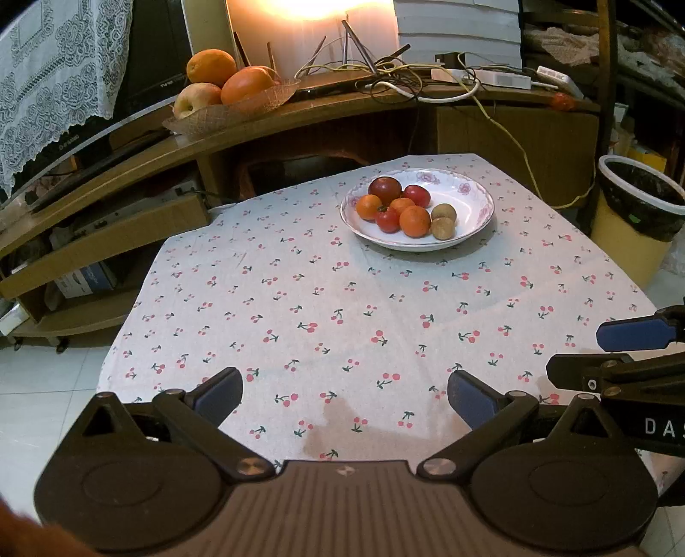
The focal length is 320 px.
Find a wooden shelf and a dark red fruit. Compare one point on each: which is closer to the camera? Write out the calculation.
Wooden shelf: at (256, 124), depth ≈ 41.2 cm
Dark red fruit: at (385, 190), depth ≈ 37.1 cm
Compare the depths: 37.1 < 41.2
Closer to the camera: dark red fruit
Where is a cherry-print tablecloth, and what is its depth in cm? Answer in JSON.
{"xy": [342, 308], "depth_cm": 29.8}
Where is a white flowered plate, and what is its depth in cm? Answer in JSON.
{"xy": [475, 195], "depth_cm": 35.8}
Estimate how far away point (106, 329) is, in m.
0.712
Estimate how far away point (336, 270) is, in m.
0.341
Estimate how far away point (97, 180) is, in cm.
44.4
